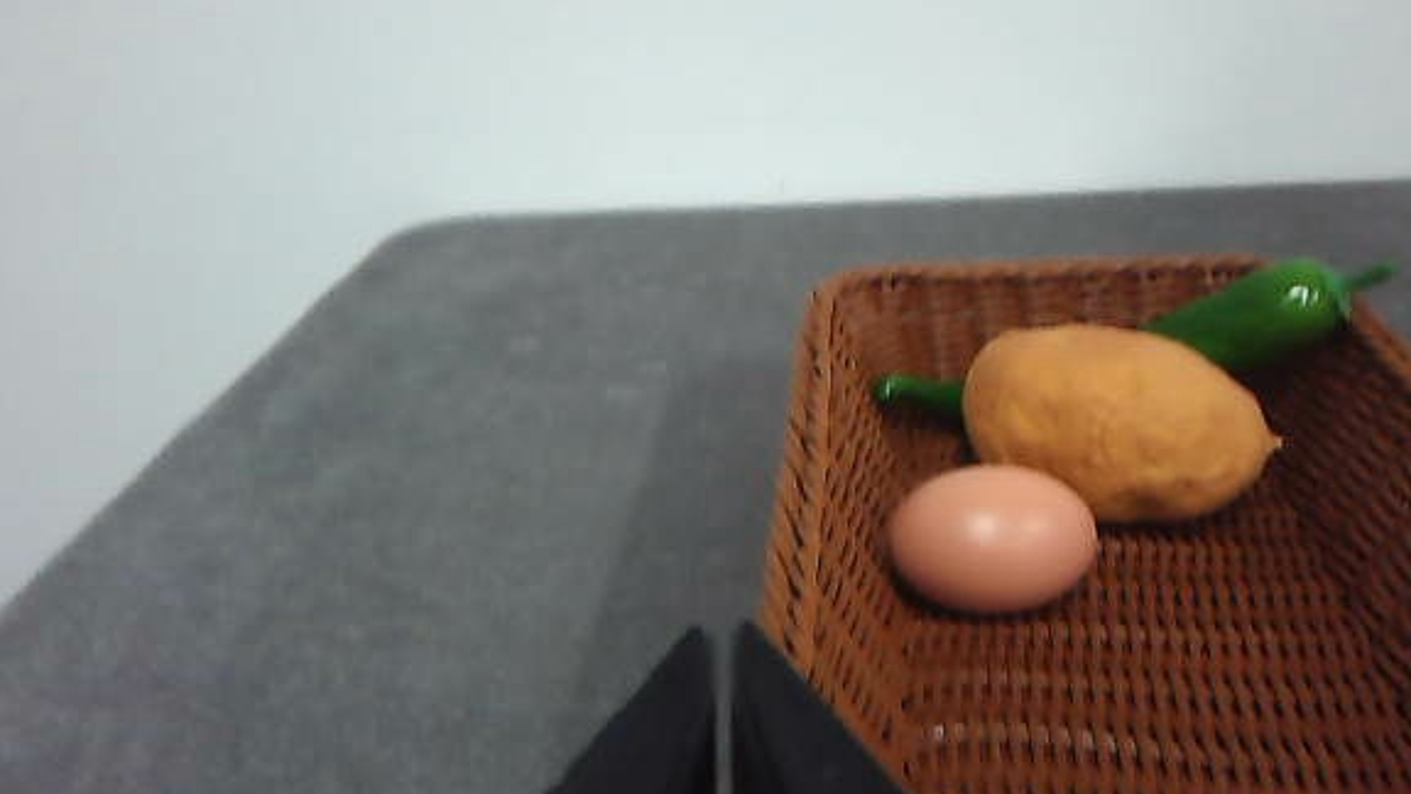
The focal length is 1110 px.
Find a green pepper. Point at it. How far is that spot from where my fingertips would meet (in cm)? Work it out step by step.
Where the fingertips would meet: at (733, 658), depth ≈ 12.3 cm
Green pepper: at (1279, 310), depth ≈ 37.8 cm
Forward = object depth - fingertip depth = 37.8 - 12.3 = 25.5 cm
Right of the fingertips ≈ 18.7 cm
Down from the fingertips ≈ -5.7 cm
Distance = sqrt(forward^2 + right^2 + down^2) = sqrt(25.5^2 + 18.7^2 + (-5.7)^2) = 32.1 cm
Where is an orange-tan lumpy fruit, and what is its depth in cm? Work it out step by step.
Position in the image: (1128, 415)
Edges: (981, 351), (1248, 485)
Span in the image = sqrt((1248 - 981)^2 + (485 - 351)^2) = 299 px
Real span ≈ 9.0 cm
Depth = focal length * real span / span in the image = 1110 * 9.0 / 299 = 33.4 cm
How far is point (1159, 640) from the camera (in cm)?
31.7
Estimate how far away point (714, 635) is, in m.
0.346
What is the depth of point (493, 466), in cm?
45.0
